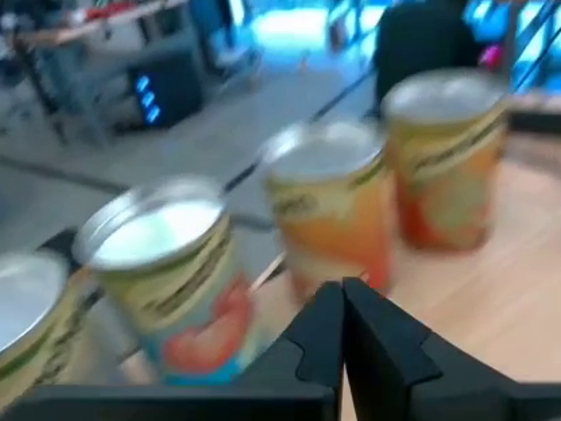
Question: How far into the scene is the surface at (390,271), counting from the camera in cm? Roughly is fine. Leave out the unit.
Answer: 26

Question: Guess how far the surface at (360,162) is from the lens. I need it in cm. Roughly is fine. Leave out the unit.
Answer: 21

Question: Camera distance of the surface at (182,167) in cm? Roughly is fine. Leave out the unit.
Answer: 290

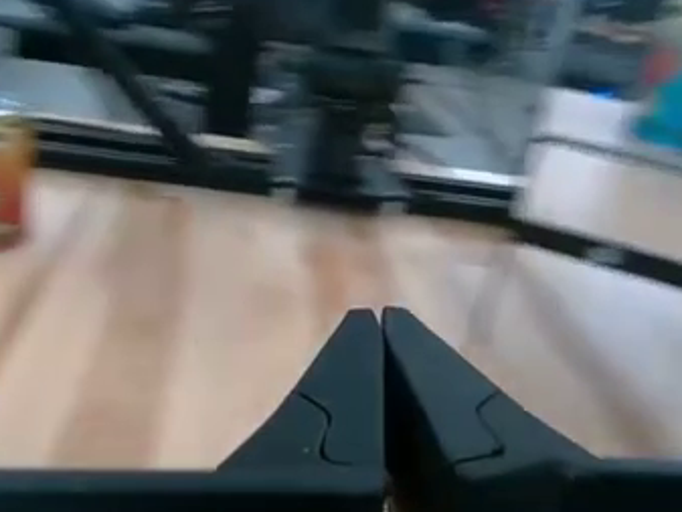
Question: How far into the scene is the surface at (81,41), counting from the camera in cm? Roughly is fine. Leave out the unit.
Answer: 55

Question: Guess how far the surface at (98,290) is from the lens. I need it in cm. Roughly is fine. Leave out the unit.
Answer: 44

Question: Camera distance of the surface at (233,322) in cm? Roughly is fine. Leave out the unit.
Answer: 44

